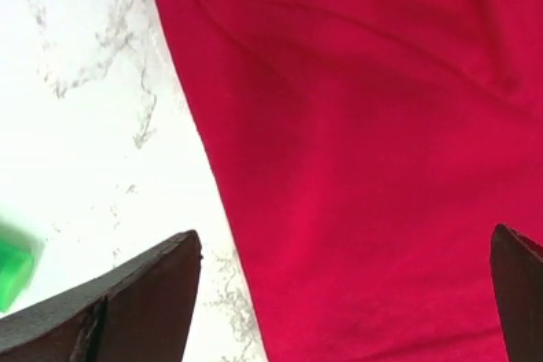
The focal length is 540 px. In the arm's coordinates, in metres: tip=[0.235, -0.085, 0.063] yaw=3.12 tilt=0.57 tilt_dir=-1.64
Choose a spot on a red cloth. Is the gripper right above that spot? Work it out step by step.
Red cloth: pixel (433, 43)
Spot straight below the gripper: (339, 186)
Error right in the image ≈ 0.032 m
Error up in the image ≈ 0.051 m
Image right, in the arm's axes = (cos(yaw), sin(yaw)) = (cos(3.12), sin(3.12)) = (-1.000, 0.022)
Image up, in the arm's axes = (-sin(yaw), cos(yaw)) = (-0.022, -1.000)
Move = error right × image right + error up × image up = 0.032 × (-1.000, 0.022) + 0.051 × (-0.022, -1.000) = (-0.033, -0.050) m
Goal = tip + move = (0.235, -0.085) + (-0.033, -0.050) = (0.202, -0.135) m
Distance to move = √((-0.033)² + (-0.050)²) = 0.060 m
Lined up (within 0.02 m)? 0.060 ≥ 0.02, so no
